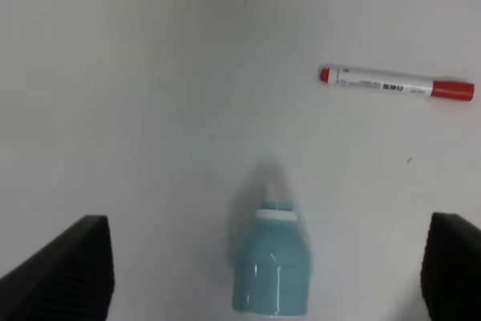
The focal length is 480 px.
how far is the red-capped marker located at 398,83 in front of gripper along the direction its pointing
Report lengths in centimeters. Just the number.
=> 34.9
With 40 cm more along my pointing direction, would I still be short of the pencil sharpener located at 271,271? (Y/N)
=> N
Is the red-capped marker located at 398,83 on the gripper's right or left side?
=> right
